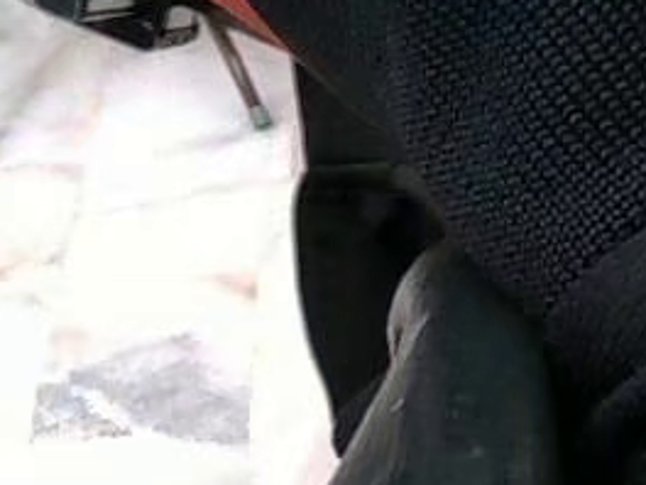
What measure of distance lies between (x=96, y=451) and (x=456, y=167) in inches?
40.79

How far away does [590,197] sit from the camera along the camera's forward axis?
0.068 metres

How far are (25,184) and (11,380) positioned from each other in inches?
12.49

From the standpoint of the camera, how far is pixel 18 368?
1.154 metres

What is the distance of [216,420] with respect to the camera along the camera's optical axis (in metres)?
1.058

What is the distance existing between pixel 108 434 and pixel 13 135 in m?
0.535

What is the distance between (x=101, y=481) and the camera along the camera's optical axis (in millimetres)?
1034

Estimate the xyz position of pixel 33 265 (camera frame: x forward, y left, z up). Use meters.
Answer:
(1.259, 0.338, -0.031)

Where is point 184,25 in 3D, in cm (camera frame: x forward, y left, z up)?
(32.5, 4.1, 6.6)

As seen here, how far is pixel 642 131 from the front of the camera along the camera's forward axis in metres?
0.067

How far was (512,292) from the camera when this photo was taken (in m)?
0.071

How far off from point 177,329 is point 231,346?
71 millimetres

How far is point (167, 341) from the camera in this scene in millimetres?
1143

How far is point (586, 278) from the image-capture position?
2.64 inches

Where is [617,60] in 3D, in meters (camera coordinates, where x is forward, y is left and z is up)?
(0.067, -0.020, 0.013)

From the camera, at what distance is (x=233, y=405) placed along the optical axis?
3.497ft

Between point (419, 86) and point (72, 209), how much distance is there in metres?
1.281
